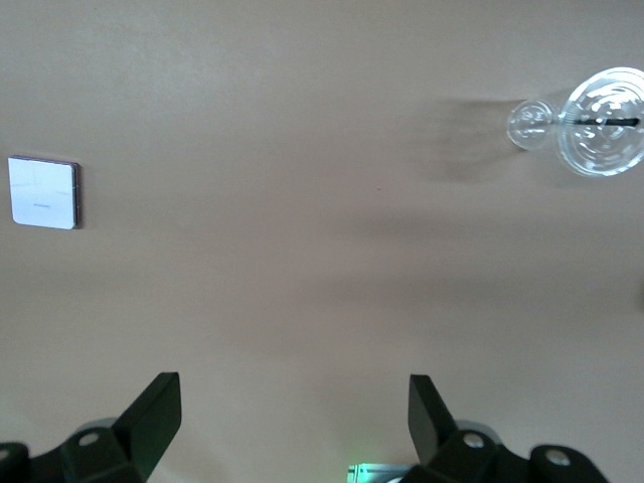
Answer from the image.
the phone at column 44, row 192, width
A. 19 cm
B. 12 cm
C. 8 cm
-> C
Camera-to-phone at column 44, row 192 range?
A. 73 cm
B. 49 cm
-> B
